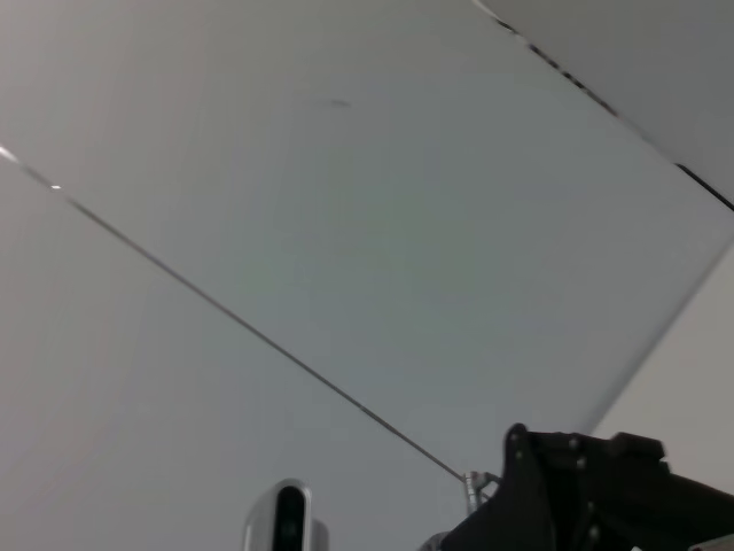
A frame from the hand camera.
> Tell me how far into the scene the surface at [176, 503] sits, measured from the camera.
Approximately 70.6 centimetres.
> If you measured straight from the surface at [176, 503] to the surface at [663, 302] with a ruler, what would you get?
55.1 centimetres
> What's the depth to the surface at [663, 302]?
Estimated at 75.3 centimetres.
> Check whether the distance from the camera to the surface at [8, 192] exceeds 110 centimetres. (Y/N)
N.
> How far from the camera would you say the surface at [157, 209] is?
It's about 69.1 centimetres away.
